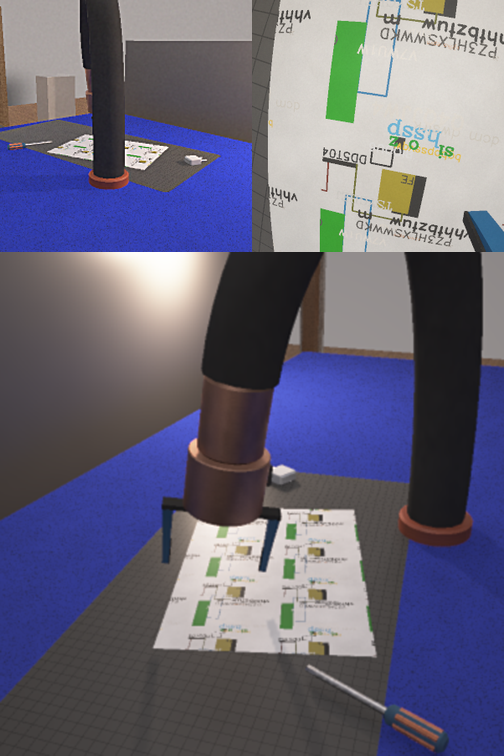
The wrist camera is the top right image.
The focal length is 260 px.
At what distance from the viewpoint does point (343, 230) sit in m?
0.12

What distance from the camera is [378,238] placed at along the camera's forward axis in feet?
0.39

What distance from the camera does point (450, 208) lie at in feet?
0.36

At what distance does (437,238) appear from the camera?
11.3 cm

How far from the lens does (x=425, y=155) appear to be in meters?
0.11

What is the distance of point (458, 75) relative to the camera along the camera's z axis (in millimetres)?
98

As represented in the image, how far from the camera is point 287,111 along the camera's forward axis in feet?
0.38

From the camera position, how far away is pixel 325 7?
104 mm
